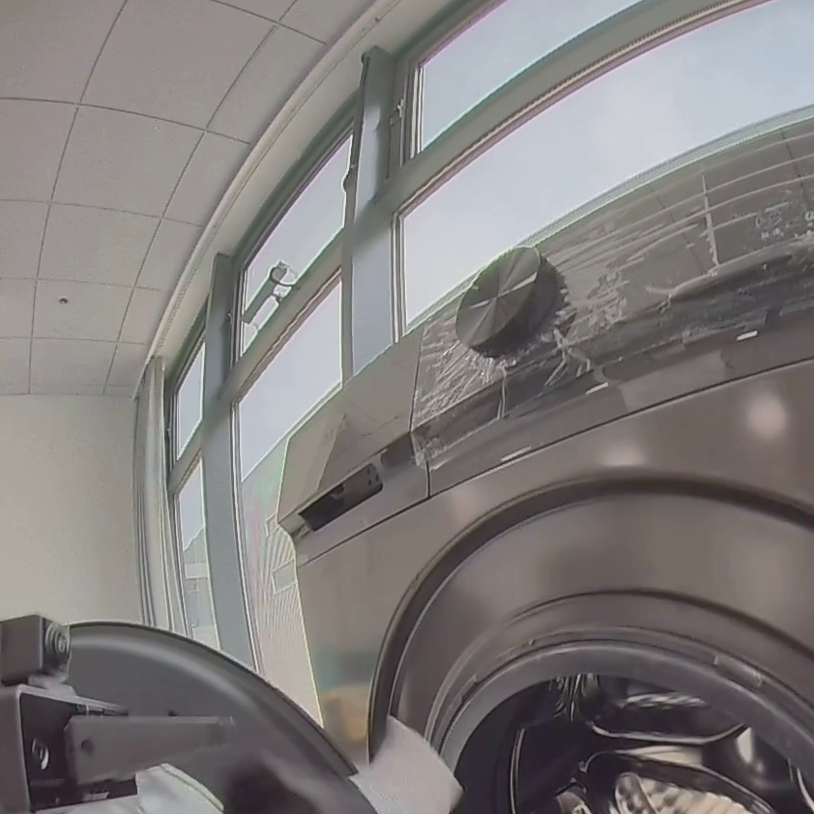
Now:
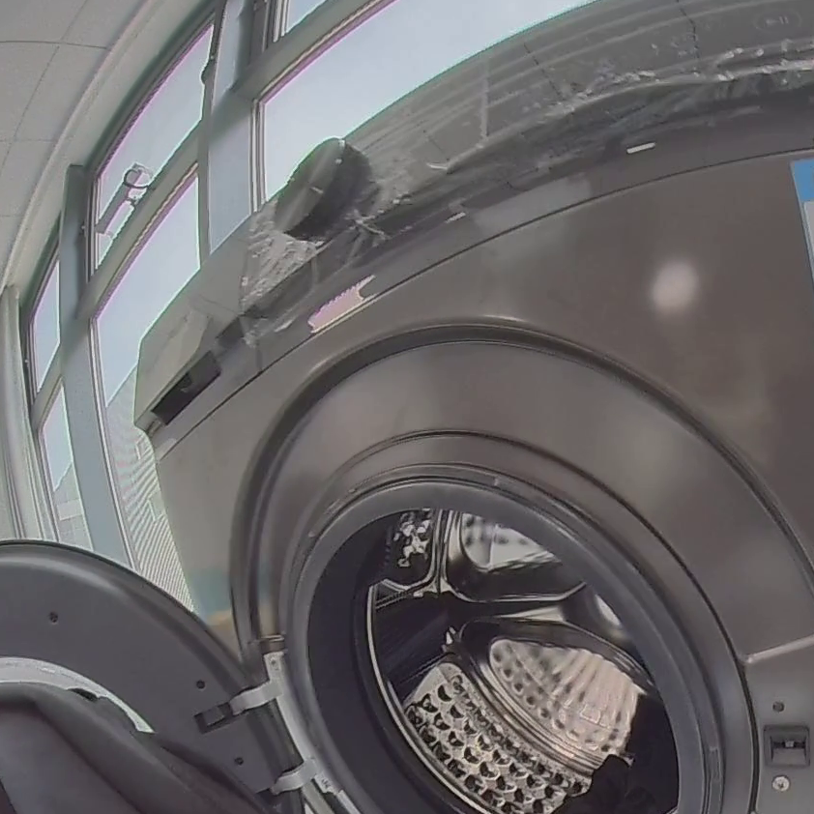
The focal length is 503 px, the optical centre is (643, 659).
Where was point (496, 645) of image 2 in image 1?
[623, 780]
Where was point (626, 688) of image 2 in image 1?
out of view
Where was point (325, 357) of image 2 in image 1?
[512, 491]
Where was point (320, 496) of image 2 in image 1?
[490, 636]
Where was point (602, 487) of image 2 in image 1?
out of view
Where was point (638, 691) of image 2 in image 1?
out of view
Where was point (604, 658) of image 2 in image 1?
[743, 807]
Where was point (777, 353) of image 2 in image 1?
out of view
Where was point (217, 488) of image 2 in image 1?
[368, 606]
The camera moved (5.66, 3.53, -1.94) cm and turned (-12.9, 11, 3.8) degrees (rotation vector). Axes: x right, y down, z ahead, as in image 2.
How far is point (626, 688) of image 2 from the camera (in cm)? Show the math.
In image 1: out of view, so can't triangulate
Estimated depth ≈ 59.0 cm
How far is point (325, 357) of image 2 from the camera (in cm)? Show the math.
In image 1: (512, 491)
Lens distortion: too large to triangulate
Estimated depth ≈ 22.1 cm
